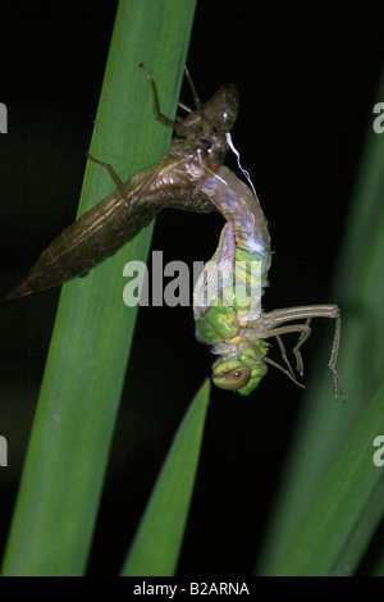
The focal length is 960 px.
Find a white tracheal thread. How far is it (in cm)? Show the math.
Pixel: (240, 164)
Edges: (227, 132), (257, 200)
Size in the image = sqrt((257 - 227)^2 + (200 - 132)^2) = 74 px
True size: about 1.1 cm
Depth = focal length * true size / size in the image = 960 * 1.1 / 74 = 14.3 cm
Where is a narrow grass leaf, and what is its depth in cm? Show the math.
Pixel: (170, 498)
Edges: (145, 575), (206, 381)
Size in the image = sqrt((206 - 145)^2 + (575 - 381)^2) = 203 px
True size: about 2.6 cm
Depth = focal length * true size / size in the image = 960 * 2.6 / 203 = 12.3 cm
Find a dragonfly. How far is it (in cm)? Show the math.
Pixel: (233, 251)
Edges: (141, 64), (336, 397)
Size in the image = sqrt((336 - 141)^2 + (397 - 64)^2) = 386 px
True size: about 5.7 cm
Depth = focal length * true size / size in the image = 960 * 5.7 / 386 = 14.2 cm
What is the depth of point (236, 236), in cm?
14.6
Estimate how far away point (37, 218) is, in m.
0.190
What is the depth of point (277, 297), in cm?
19.6
